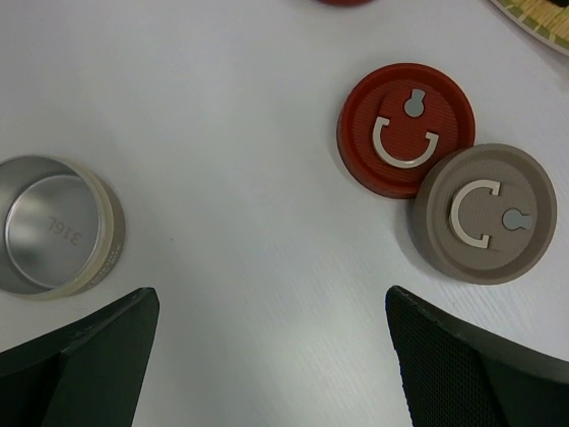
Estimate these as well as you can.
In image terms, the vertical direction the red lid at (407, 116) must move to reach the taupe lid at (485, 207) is down.
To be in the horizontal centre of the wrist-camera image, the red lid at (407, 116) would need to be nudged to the left.
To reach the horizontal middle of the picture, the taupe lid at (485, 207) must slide left.
